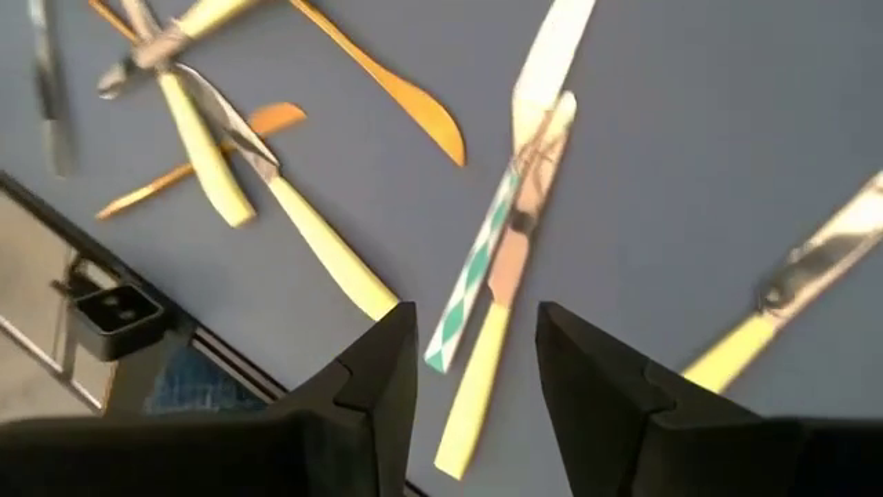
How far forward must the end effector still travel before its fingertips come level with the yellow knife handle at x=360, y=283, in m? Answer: 0.141 metres
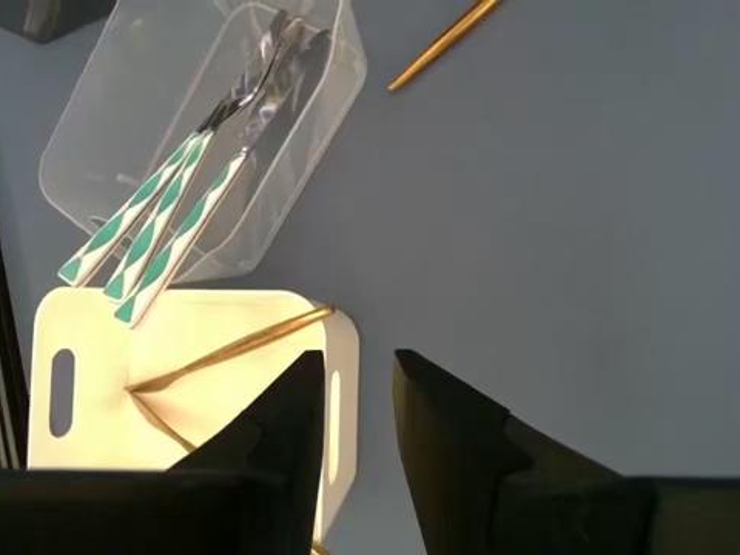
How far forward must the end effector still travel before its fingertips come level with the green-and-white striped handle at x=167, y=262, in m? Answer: 0.158 metres
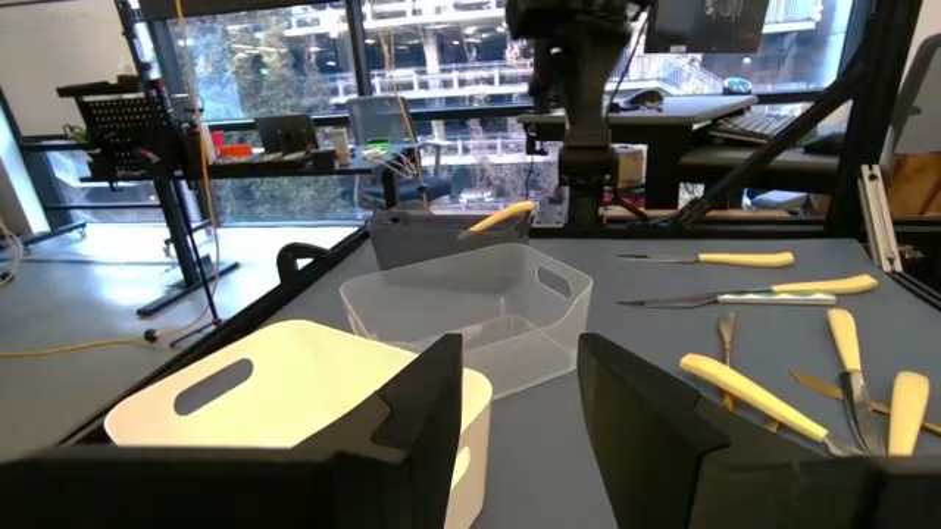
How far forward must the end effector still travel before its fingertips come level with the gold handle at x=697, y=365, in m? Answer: 0.243 metres
